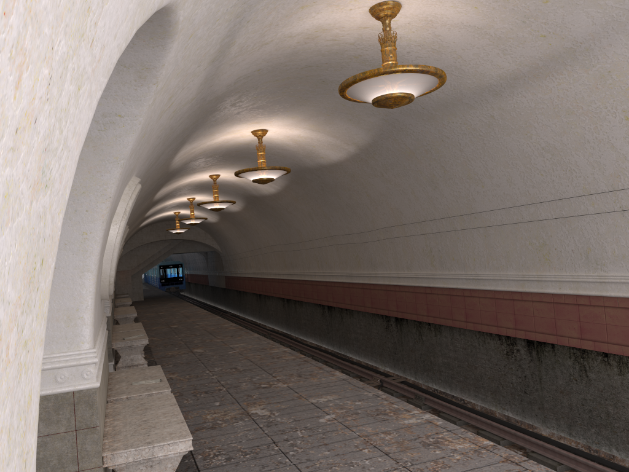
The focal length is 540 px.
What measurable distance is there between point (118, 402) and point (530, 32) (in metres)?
5.28

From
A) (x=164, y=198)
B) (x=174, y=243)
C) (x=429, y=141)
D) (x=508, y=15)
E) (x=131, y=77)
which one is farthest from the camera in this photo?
(x=174, y=243)

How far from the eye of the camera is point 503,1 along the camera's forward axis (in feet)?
16.2

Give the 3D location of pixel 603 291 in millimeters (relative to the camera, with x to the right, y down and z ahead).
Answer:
(3428, 659, 6461)

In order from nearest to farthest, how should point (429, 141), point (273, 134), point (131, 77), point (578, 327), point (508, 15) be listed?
point (131, 77) < point (508, 15) < point (578, 327) < point (429, 141) < point (273, 134)

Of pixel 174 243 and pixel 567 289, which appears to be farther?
pixel 174 243

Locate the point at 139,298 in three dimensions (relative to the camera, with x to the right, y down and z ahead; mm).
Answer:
(-9467, 3399, 29405)

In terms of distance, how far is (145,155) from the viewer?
5250mm

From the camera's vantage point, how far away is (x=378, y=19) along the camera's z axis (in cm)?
516

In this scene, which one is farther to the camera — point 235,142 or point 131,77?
point 235,142

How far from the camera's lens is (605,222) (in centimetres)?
629

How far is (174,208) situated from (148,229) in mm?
6714

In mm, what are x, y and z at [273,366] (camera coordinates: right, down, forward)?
(-666, 2095, 8744)

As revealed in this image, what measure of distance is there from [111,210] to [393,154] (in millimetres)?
6000

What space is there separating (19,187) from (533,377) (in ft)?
27.0

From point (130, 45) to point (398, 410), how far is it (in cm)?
460

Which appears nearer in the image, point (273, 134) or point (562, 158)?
point (562, 158)

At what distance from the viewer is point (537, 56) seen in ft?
18.1

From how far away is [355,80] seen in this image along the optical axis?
4.79m

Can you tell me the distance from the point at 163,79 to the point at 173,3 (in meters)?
1.09

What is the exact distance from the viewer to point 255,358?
9566mm

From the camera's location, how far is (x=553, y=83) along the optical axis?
5729 mm

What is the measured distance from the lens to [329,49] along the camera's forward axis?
6063 mm
